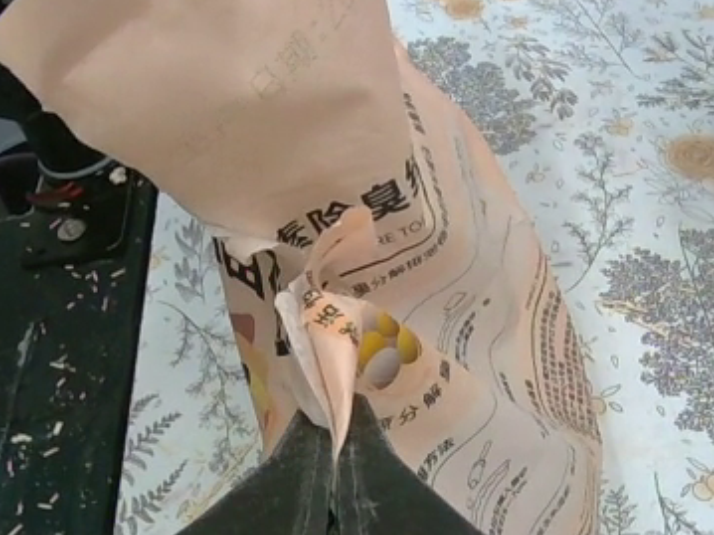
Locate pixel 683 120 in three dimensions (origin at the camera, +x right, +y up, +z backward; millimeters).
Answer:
(201, 90, -487)

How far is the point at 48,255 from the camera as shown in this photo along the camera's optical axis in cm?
49.7

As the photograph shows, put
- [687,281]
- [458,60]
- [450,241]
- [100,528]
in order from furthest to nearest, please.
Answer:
[458,60] → [687,281] → [100,528] → [450,241]

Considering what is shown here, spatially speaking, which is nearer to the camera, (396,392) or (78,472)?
(396,392)

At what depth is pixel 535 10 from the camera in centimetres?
60.2

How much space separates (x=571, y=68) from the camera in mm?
542

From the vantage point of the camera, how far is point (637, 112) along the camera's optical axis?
499mm

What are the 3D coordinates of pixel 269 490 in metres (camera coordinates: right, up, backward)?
(-0.011, -0.027, -0.094)

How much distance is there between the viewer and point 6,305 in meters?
0.477

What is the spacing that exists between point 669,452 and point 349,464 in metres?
0.278

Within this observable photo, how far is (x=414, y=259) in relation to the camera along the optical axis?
17.1 cm

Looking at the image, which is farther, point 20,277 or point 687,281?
point 20,277

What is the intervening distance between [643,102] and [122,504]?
0.393m

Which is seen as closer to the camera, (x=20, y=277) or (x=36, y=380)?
(x=36, y=380)

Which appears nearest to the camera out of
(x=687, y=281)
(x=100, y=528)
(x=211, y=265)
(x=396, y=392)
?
(x=396, y=392)

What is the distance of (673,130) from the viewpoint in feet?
1.585

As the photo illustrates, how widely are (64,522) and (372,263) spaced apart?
28.0 centimetres

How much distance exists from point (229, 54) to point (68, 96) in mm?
30

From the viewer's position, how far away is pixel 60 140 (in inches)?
20.36

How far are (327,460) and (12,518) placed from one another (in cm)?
32.9

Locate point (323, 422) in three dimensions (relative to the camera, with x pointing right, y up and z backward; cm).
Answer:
(-0.5, -2.5, -12.3)

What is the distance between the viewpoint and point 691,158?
463mm

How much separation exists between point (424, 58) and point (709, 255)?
26.4 cm
